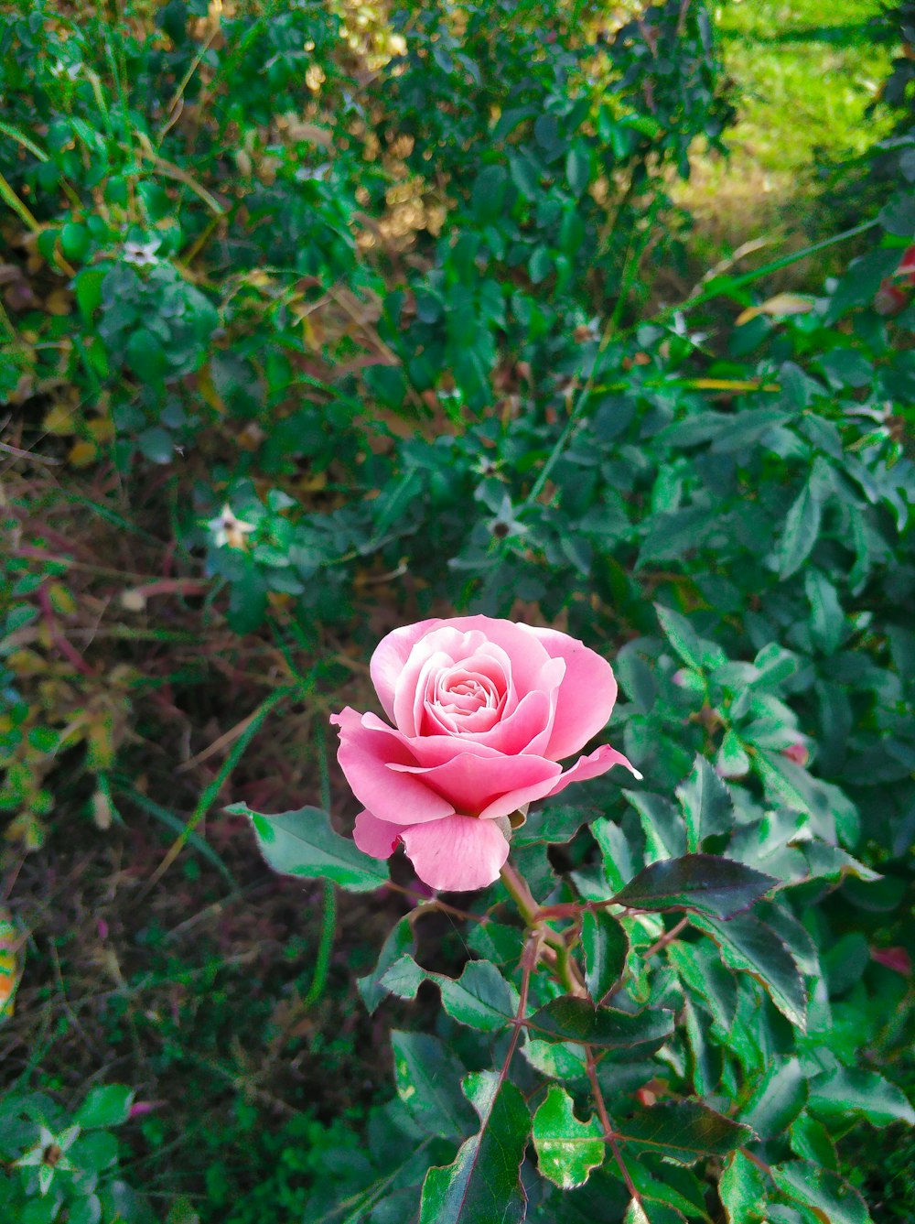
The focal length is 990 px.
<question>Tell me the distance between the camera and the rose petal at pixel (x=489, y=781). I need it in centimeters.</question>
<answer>26.8cm</answer>
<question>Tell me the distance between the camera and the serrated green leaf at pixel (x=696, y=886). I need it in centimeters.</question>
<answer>31.4cm</answer>
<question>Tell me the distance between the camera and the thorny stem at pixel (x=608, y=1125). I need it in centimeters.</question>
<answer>33.0cm</answer>
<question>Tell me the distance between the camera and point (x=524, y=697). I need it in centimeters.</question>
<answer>27.7cm</answer>
